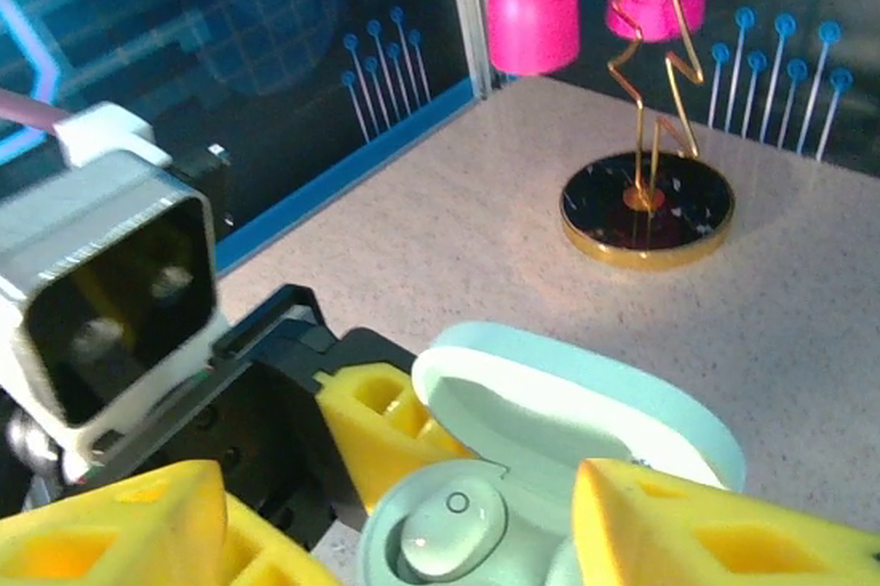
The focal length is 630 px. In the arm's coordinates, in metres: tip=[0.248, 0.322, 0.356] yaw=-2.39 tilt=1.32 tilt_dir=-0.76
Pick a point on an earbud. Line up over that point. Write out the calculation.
Earbud: at (452, 532)
Where the gripper would land: (437, 578)
Error right in the image ≈ 0.003 m
Error up in the image ≈ 0.009 m
Image right, in the arm's axes = (cos(yaw), sin(yaw)) = (cos(-2.39), sin(-2.39)) = (-0.731, -0.683)
Image up, in the arm's axes = (-sin(yaw), cos(yaw)) = (0.683, -0.731)
Move = error right · image right + error up · image up = 0.003 · (-0.731, -0.683) + 0.009 · (0.683, -0.731) = (0.004, -0.009) m
New position = tip + move = (0.248, 0.322) + (0.004, -0.009) = (0.252, 0.313) m
Distance to move = √(0.004² + (-0.009)²) = 0.010 m
Lined up to begin with (within 0.02 m)? 0.010 < 0.02, so yes
